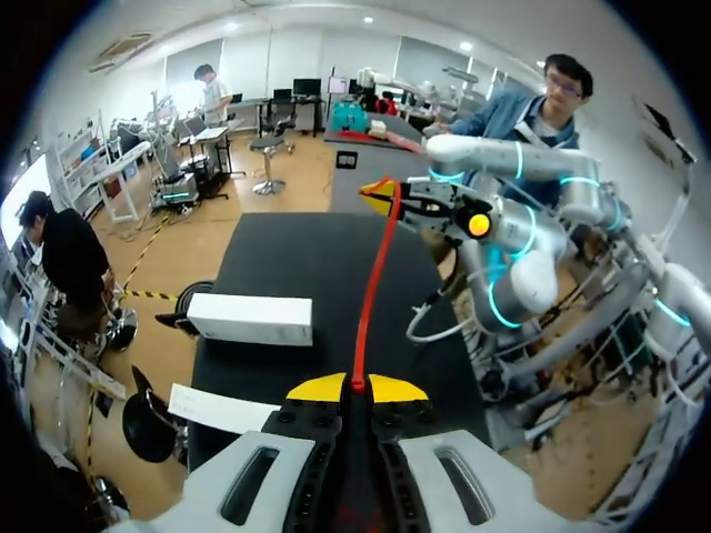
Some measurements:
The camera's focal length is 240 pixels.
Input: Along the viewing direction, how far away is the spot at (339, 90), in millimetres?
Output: 3423
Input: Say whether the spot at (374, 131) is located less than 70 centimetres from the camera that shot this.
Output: No.
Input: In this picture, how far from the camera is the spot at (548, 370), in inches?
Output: 42.5
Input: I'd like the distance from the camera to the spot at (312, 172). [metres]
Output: 2.767
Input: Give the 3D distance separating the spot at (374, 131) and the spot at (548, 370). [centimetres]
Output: 216.8
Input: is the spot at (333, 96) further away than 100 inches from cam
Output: Yes.
